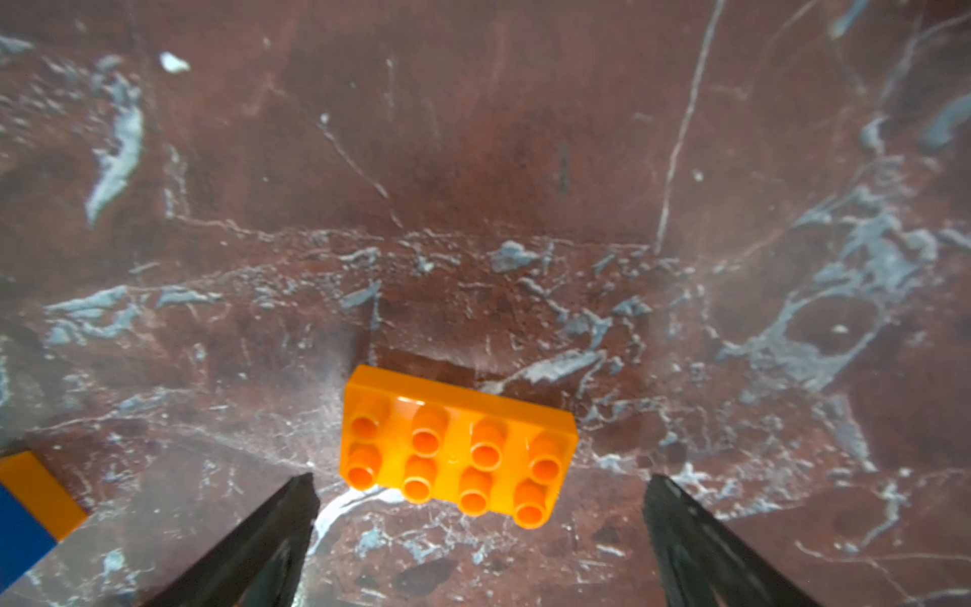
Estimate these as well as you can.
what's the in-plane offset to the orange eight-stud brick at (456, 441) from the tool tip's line Left: 0.6 centimeters, up: 1.5 centimeters.
